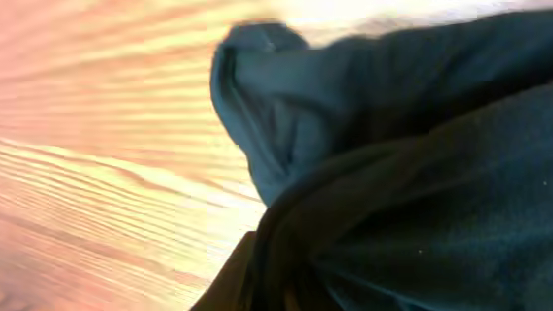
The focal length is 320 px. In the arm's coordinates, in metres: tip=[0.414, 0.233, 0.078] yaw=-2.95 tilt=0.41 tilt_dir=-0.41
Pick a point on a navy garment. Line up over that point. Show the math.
Navy garment: pixel (407, 132)
Where the gripper would land: (316, 175)
Gap right in the image ≈ 0.040 m
Gap up in the image ≈ 0.024 m
Image right, in the arm's axes = (cos(yaw), sin(yaw)) = (cos(-2.95), sin(-2.95)) = (-0.982, -0.190)
Image up, in the arm's axes = (-sin(yaw), cos(yaw)) = (0.190, -0.982)
Move = gap right × image right + gap up × image up = 0.040 × (-0.982, -0.190) + 0.024 × (0.190, -0.982) = (-0.035, -0.031) m
Goal = tip + move = (0.414, 0.233) + (-0.035, -0.031) = (0.379, 0.202) m
Length of the move = √((-0.035)² + (-0.031)²) = 0.047 m
Lined up already (within 0.02 m)? 0.047 ≥ 0.02, so no
